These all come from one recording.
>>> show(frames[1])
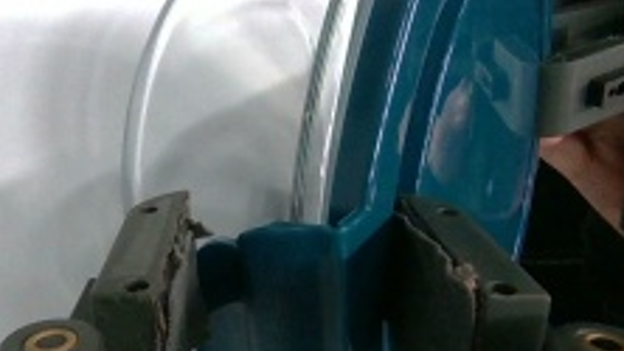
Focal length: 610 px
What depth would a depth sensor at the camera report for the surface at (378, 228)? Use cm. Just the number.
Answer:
9.9
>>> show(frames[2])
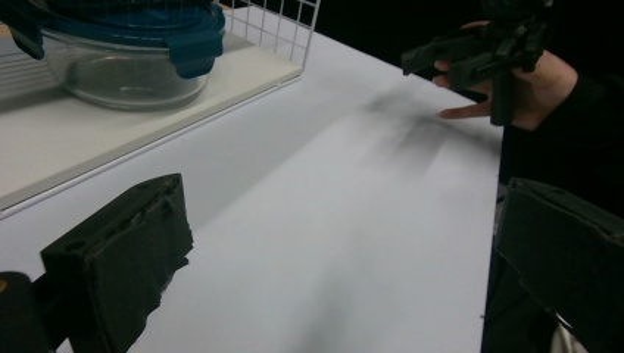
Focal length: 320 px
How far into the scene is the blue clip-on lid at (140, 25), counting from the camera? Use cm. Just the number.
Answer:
22.5
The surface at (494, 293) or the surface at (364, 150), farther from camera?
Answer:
surface at (364, 150)
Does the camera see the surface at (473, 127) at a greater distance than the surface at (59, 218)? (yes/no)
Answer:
Yes
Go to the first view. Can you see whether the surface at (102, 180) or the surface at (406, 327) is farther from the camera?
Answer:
surface at (102, 180)
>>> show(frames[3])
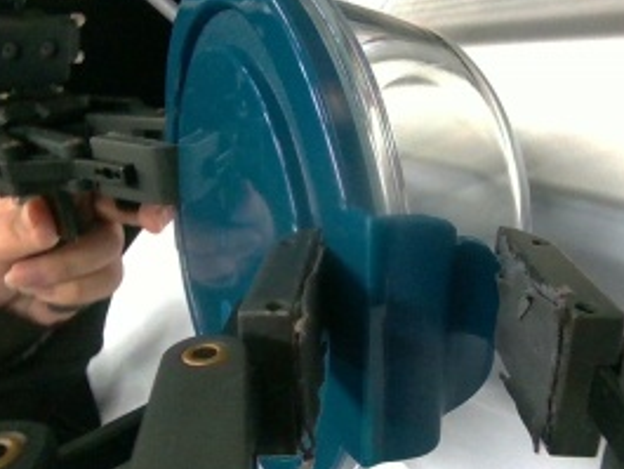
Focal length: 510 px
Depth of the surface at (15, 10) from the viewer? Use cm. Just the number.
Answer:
24.8
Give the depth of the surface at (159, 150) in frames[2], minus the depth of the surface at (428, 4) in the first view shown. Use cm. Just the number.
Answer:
14.8
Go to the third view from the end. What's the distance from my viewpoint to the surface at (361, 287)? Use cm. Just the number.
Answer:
9.6
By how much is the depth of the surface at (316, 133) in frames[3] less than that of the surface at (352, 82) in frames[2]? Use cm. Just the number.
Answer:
36.1
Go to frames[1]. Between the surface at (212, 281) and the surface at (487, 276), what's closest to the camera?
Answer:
surface at (487, 276)
